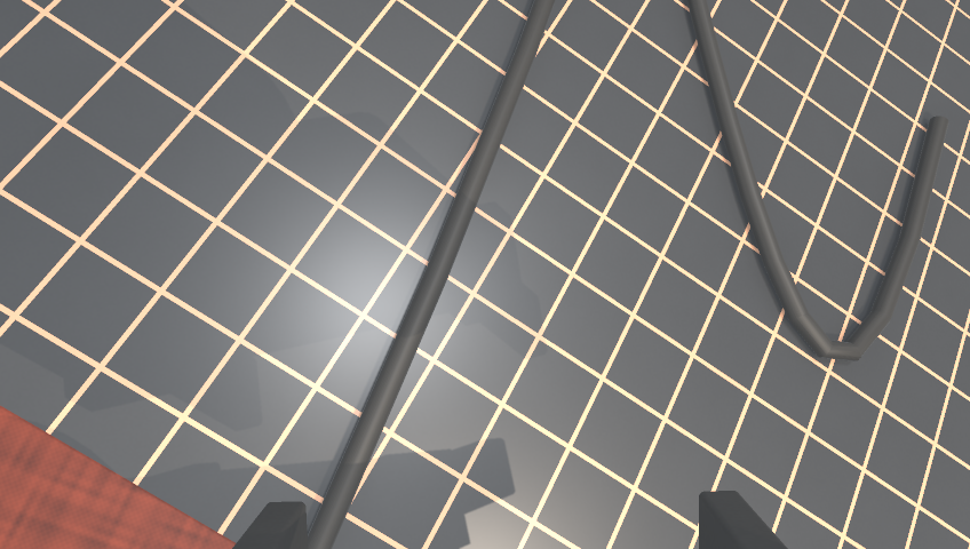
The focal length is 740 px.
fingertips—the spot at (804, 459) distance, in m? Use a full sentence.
The spot at (804, 459) sits 0.129 metres from the gripper's fingertips.
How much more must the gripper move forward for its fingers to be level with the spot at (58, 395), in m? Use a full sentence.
Ignoring sideways offset, the spot at (58, 395) is ahead of the fingertips along the gripper's pointing direction by 0.034 metres.
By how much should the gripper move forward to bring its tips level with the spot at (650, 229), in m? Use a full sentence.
Moving straight along its axis, the tool tip reaches the level of the spot at (650, 229) after 0.099 metres.
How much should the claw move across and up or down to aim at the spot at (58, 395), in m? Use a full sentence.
In the plane normal to the approach direction, the tool must move to align with the spot at (58, 395) by 0.101 metres to the left and 0.017 metres up.
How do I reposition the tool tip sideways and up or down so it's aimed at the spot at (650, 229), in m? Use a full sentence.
Lining up the fingers on the spot at (650, 229) means moving them 0.047 metres to the right and 0.053 metres up.
